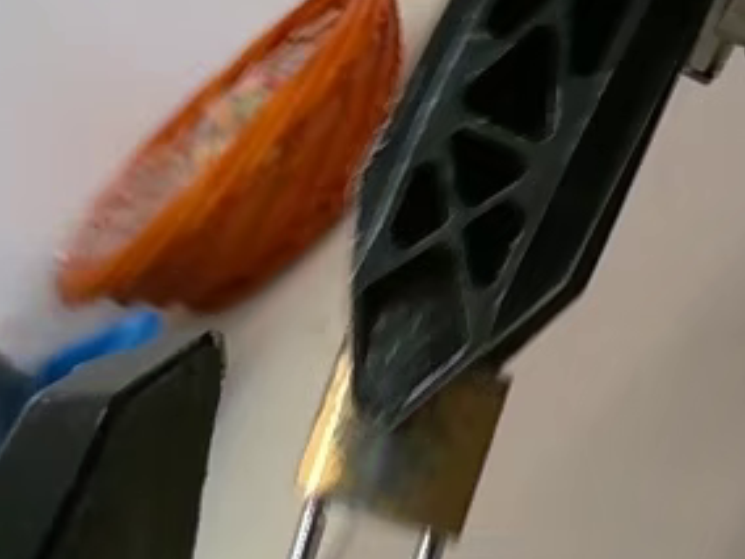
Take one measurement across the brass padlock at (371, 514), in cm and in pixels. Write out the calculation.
Physical size ~ 2.0 cm
Edges: (302, 491), (449, 540)
Apparent size = sqrt((449 - 302)**2 + (540 - 491)**2) = 155 px
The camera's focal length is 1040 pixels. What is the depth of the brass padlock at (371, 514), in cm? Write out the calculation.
Distance from the camera = focal length * physical size / apparent size = 1040 * 2.0 / 155 = 13.4 cm
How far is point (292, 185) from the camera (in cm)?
50.7
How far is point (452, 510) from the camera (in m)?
0.127
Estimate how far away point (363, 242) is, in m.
0.116
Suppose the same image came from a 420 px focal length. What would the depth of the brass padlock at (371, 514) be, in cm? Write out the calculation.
Distance from the camera = focal length * physical size / apparent size = 420 * 2.0 / 155 = 5.4 cm
